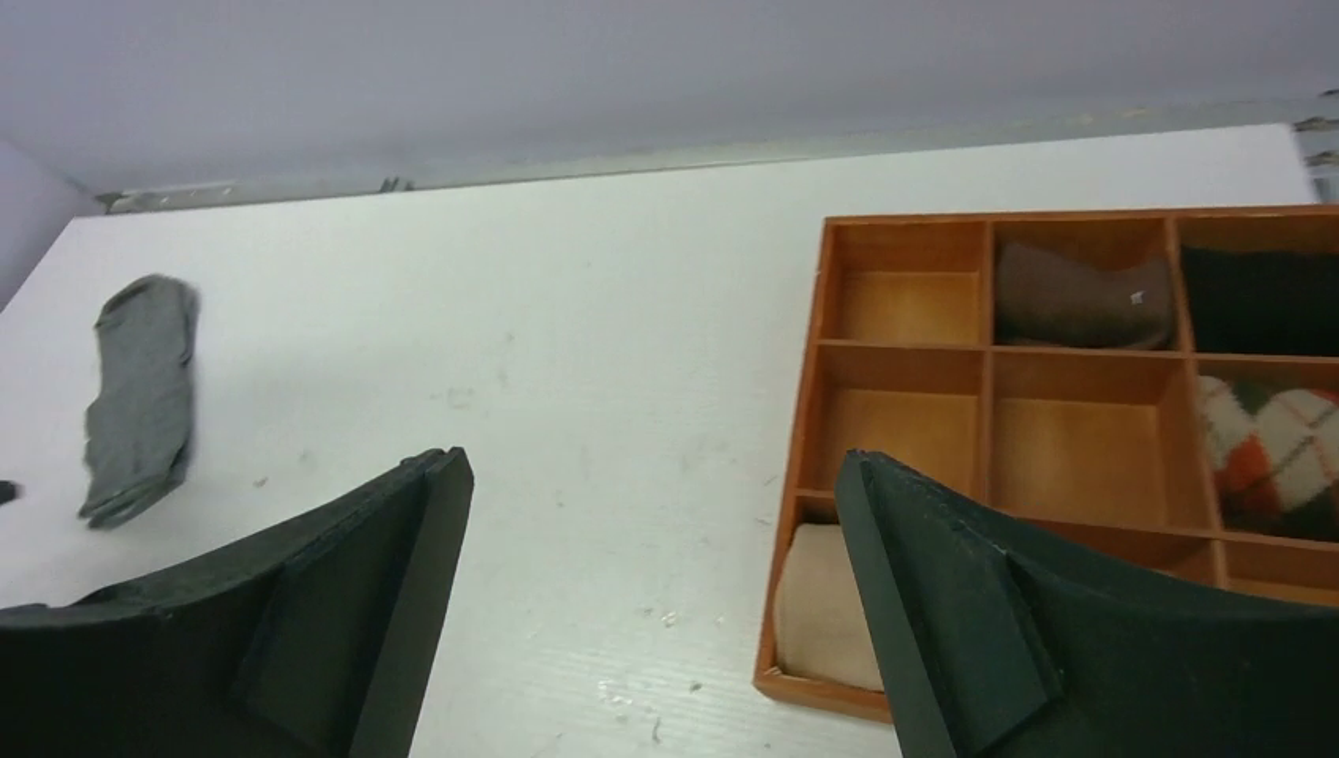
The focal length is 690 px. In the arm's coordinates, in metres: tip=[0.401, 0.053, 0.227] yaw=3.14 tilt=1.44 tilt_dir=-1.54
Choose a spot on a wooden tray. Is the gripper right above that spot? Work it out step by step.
Wooden tray: at (1052, 430)
Spot straight below the gripper: (771, 634)
Error right in the picture ~ 0.147 m
Error up in the picture ~ 0.098 m
Picture right, in the arm's axes = (cos(yaw), sin(yaw)) = (cos(3.14), sin(3.14)) = (-1.000, 0.002)
Picture up, in the arm's axes = (-sin(yaw), cos(yaw)) = (-0.002, -1.000)
Move = error right * picture right + error up * picture up = 0.147 * (-1.000, 0.002) + 0.098 * (-0.002, -1.000) = (-0.147, -0.098) m
Target = tip + move = (0.401, 0.053) + (-0.147, -0.098) = (0.254, -0.045) m
Length of the move = sqrt((-0.147)**2 + (-0.098)**2) = 0.177 m
Lined up (within 0.02 m)? 0.177 >= 0.02, so no
